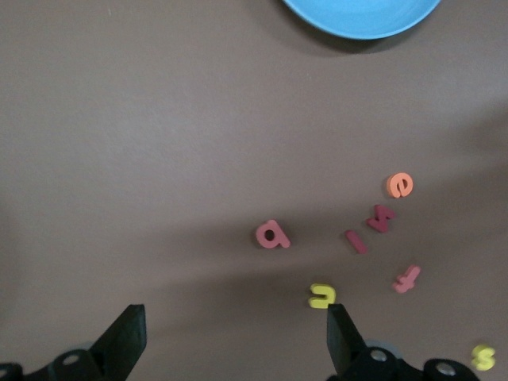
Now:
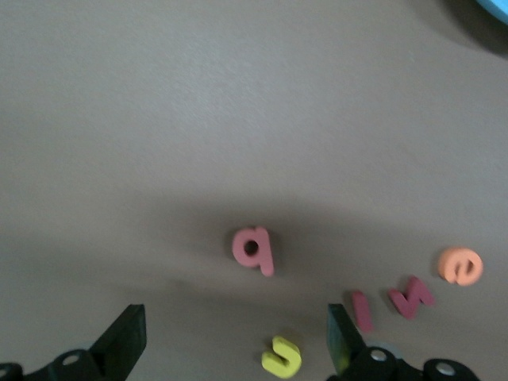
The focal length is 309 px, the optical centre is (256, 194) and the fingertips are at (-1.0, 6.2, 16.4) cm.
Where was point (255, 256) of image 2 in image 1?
[275, 239]
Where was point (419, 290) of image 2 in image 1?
[383, 212]
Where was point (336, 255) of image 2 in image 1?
[323, 215]
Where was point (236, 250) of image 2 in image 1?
[260, 241]
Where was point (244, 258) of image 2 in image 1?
[268, 243]
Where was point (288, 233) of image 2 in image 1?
[288, 215]
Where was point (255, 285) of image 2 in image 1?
[283, 257]
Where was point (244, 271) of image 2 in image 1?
[271, 252]
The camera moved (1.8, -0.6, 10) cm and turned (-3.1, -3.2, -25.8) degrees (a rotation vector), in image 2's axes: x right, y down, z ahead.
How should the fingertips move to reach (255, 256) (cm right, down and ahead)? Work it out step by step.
In image 1: (275, 239)
Lens distortion: small
Without the rotation = (275, 239) rotated by (3.1, 3.2, 25.8) degrees = (274, 230)
Shift in y = 230 - 256 = -26 px
Pixels from centre = 230 - 194 = 36 px
Depth = (focal length * move down - pixels from centre * move ahead) / shift = (309 * (-0.6) - 36 * 10) / (-26) = (-185.4 - 360) / (-26) = -545.4 / (-26) = 21.0 cm
Right of the camera = (x - centre x) * depth / focal length = (255 - 256) * 21.0 / 309 = -0.1 cm
Down from the camera = (y - centre y) * depth / focal length = (256 - 194) * 21.0 / 309 = 4.2 cm
From the fingertips = (right, down, depth) - fingertips = (-0.1, 4.2, 21.0) - (-1.0, 6.2, 16.4) = (0.9, -2.0, 4.6) cm
Between the fingers? no
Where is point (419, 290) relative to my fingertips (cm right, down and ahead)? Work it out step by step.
In image 1: (383, 212)
Lens distortion: small
Without the rotation = (383, 212) rotated by (3.1, 3.2, 25.8) degrees = (385, 254)
Shift in y = 254 - 290 = -36 px
Pixels from centre = 254 - 194 = 60 px
Depth = (focal length * move down - pixels from centre * move ahead) / shift = (309 * (-0.6) - 60 * 10) / (-36) = (-185.4 - 600) / (-36) = -785.4 / (-36) = 21.8 cm
Right of the camera ≈ 11.6 cm
Down from the camera ≈ 6.9 cm
From the fingertips = (right, down, depth) - fingertips = (11.6, 6.9, 21.8) - (-1.0, 6.2, 16.4) = (12.6, 0.7, 5.4) cm
Between the fingers? no
